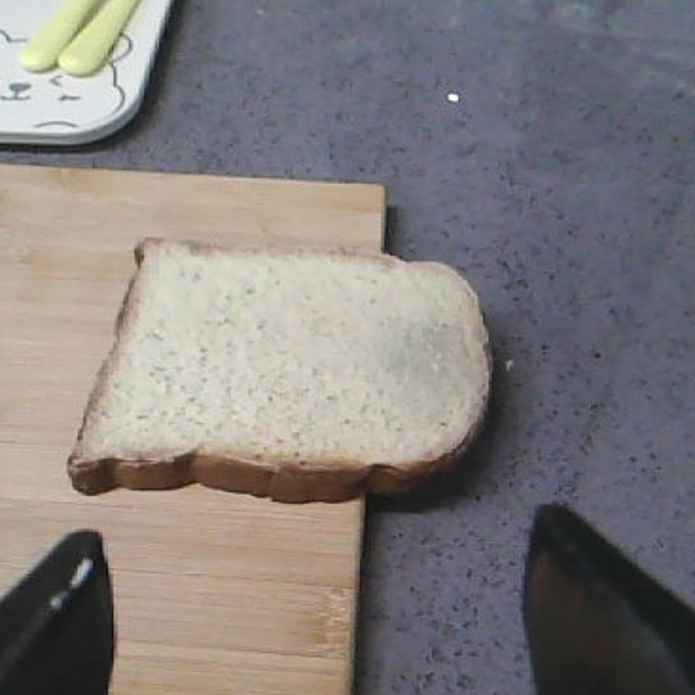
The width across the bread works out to 5 inches.
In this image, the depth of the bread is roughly 13 inches.
